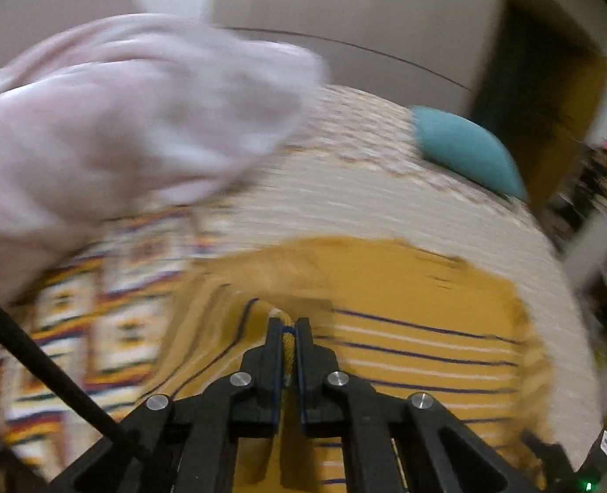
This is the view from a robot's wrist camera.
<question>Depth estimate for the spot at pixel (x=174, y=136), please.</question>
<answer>330 mm</answer>
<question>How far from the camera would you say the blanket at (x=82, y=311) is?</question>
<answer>247 mm</answer>
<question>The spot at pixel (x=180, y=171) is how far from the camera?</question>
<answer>364 mm</answer>
